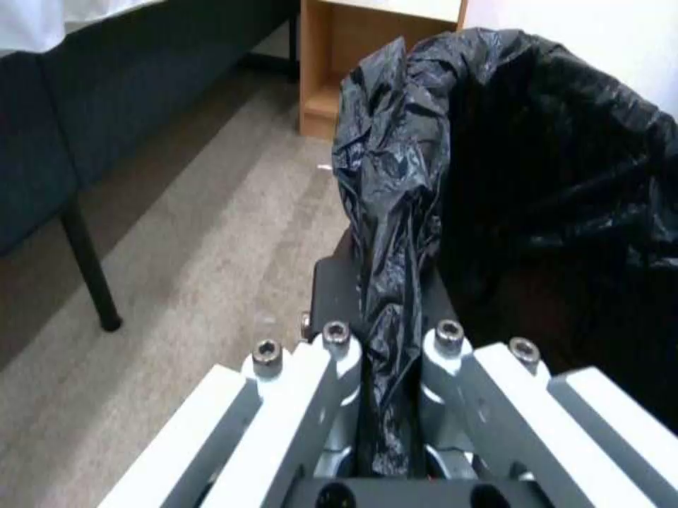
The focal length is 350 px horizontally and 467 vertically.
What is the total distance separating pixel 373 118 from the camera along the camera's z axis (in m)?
0.119

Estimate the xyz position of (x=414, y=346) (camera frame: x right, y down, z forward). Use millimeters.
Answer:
(22, 20, 97)

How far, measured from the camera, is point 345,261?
0.125m

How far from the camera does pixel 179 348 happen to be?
537 millimetres

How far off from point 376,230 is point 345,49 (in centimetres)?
119.0

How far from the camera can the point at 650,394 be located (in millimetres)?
186

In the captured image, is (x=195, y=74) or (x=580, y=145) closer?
(x=580, y=145)

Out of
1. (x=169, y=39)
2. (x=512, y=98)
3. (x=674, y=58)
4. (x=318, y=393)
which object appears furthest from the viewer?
(x=674, y=58)

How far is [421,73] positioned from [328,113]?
87.9 centimetres

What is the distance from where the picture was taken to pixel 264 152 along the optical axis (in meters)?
0.929

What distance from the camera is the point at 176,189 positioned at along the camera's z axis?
0.795m

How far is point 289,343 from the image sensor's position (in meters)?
0.555

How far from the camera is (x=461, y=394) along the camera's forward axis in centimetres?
9.0

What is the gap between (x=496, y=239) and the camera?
198 millimetres

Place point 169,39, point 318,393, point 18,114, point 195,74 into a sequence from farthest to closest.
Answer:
point 195,74, point 169,39, point 18,114, point 318,393

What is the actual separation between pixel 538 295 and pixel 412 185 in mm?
139

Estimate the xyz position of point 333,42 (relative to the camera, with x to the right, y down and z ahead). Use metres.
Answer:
(-0.014, -0.539, 1.171)

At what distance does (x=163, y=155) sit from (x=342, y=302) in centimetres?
91.5

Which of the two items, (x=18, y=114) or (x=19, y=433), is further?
(x=19, y=433)

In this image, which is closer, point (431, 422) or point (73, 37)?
point (431, 422)

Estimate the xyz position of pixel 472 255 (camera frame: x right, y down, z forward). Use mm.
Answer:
(78, 1, 201)

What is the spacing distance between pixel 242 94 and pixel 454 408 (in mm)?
1215

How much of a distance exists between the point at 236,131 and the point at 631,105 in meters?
0.962
